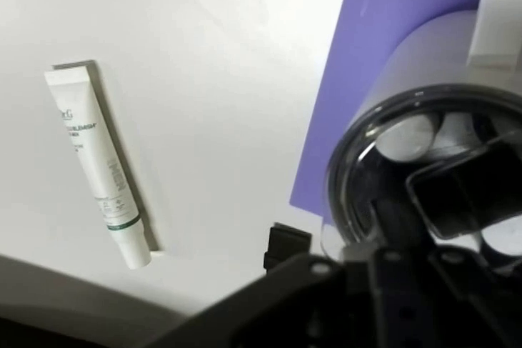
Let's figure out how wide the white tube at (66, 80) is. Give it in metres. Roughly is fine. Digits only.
0.02
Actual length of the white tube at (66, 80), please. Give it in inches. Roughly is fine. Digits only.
6
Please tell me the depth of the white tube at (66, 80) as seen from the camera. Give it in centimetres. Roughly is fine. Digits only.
32
